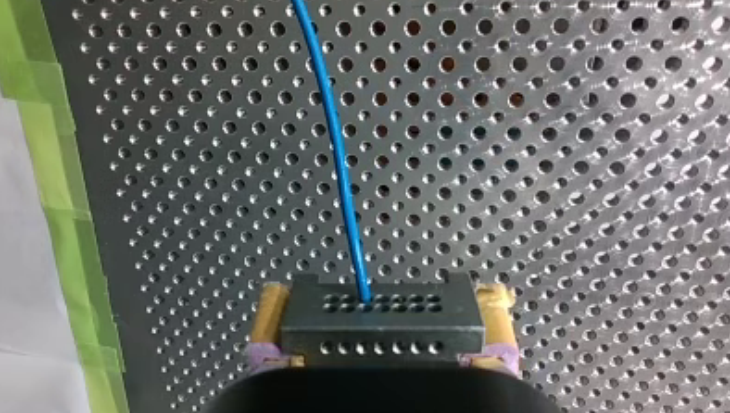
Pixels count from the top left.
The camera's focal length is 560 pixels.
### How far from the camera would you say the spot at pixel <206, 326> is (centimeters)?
It's about 44.2 centimeters away.

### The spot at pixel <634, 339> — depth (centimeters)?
That's 37.1 centimeters.

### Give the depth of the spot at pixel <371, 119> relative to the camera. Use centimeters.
34.6 centimeters or so.

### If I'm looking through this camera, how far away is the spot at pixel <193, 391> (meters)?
Its depth is about 0.477 meters.

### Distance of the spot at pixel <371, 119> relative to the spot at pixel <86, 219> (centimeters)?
Straight line: 23.4 centimeters.

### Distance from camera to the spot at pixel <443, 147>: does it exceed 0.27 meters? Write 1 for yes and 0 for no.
1

